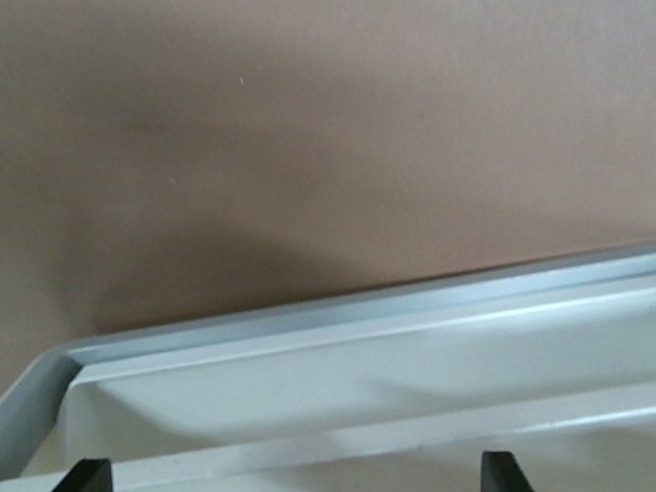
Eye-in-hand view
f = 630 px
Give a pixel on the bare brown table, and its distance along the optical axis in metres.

(303, 34), 0.22 m

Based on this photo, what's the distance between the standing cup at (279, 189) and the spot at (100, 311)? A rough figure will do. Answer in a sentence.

The camera can't see the standing cup from here.

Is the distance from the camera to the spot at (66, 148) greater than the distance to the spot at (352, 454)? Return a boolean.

true

